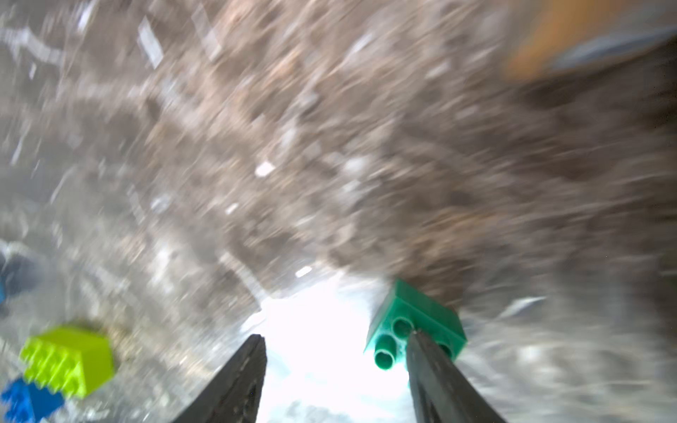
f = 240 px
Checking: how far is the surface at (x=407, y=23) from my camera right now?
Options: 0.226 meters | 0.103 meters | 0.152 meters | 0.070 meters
0.103 meters

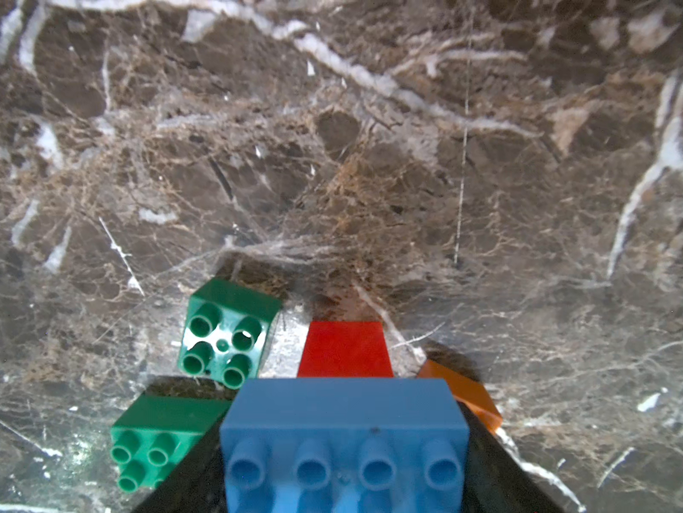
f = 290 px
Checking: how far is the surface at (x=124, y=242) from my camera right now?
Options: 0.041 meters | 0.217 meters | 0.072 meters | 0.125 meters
0.125 meters

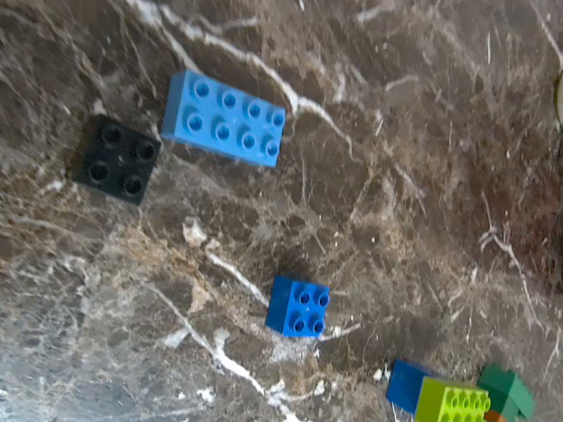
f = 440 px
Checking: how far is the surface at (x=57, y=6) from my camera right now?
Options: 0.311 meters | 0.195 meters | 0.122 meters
0.195 meters

